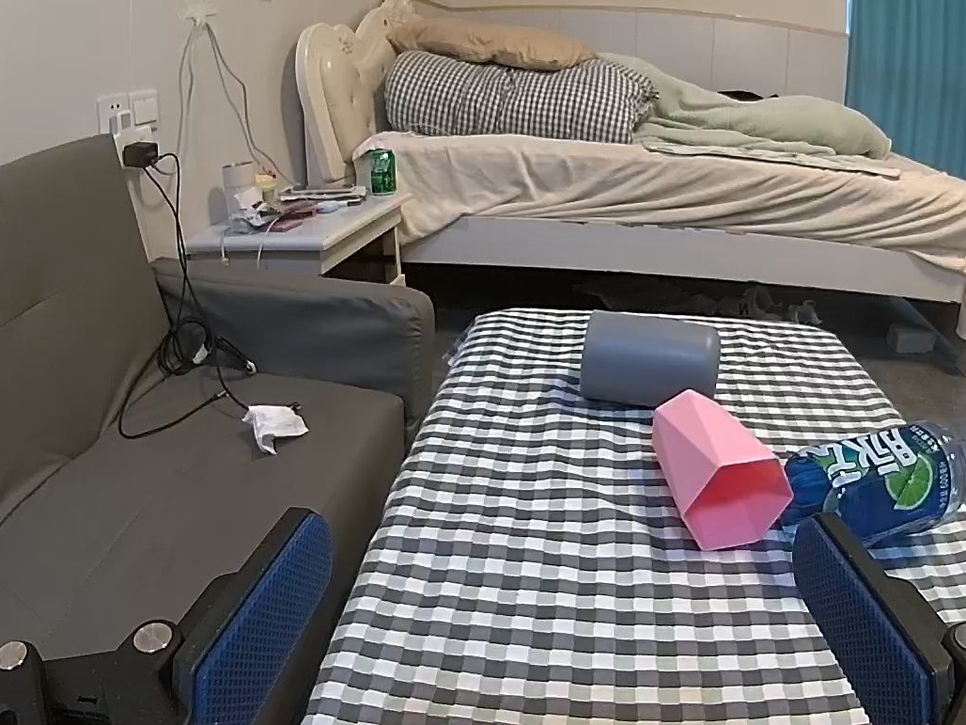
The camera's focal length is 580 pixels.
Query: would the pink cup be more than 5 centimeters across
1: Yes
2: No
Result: 1
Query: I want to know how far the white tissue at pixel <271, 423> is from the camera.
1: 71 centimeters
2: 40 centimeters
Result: 1
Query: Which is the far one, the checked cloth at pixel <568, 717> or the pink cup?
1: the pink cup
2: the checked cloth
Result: 1
